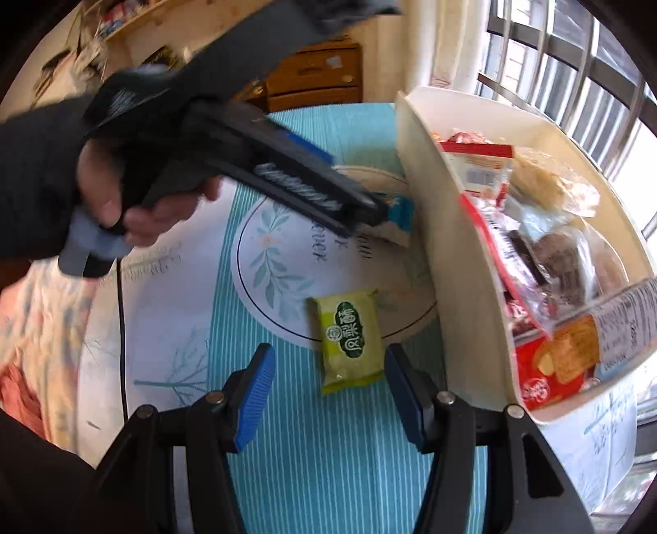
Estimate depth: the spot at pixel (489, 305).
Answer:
In this image, the depth of the spot at pixel (489, 305) is roughly 9.1 cm.
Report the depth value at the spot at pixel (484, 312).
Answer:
The spot at pixel (484, 312) sits 9.6 cm from the camera.
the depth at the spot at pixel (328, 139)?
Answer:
The picture puts the spot at pixel (328, 139) at a depth of 30.4 cm.
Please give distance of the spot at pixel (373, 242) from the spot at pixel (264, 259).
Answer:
From the spot at pixel (373, 242) to the spot at pixel (264, 259) it is 9.7 cm.
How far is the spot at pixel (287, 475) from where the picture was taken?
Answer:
In camera coordinates, the spot at pixel (287, 475) has a depth of 13.0 cm.
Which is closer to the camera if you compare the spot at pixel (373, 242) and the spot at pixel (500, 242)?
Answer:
Of the spot at pixel (373, 242) and the spot at pixel (500, 242), the shallower in depth is the spot at pixel (500, 242).
